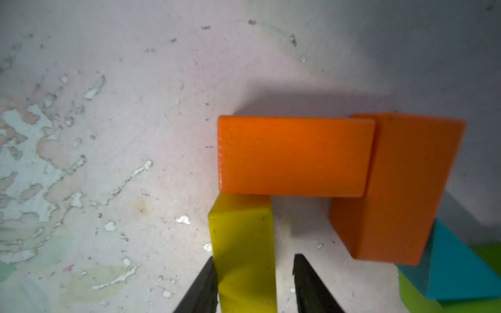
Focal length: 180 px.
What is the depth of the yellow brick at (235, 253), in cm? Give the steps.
True size ≈ 2.7 cm
Edge pixels: (213, 254), (274, 252)
Apparent size = √((274 − 213)² + (254 − 252)²) = 61 px
Distance from the camera = focal length × true size ÷ apparent size = 180 × 2.7 ÷ 61 = 8.0 cm
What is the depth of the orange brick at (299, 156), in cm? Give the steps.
True size ≈ 6.0 cm
Edge pixels: (218, 155), (370, 157)
Apparent size = √((370 − 218)² + (157 − 155)²) = 152 px
Distance from the camera = focal length × true size ÷ apparent size = 180 × 6.0 ÷ 152 = 7.1 cm
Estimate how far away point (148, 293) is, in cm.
12.2
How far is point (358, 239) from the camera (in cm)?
7.7
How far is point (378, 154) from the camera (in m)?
0.068
